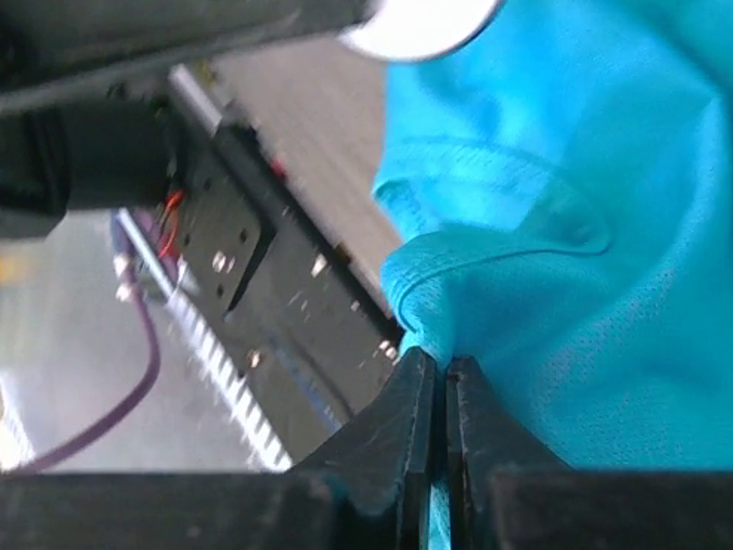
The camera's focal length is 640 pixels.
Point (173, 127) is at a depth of 37.0 centimetres.
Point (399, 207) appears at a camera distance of 25.0 centimetres.
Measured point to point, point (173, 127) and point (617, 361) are 29.3 centimetres apart.
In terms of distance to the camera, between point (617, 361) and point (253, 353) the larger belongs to point (253, 353).
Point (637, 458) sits 14.4 centimetres from the camera.
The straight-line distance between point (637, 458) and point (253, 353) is 24.5 centimetres.
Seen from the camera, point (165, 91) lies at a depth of 37.9 centimetres.
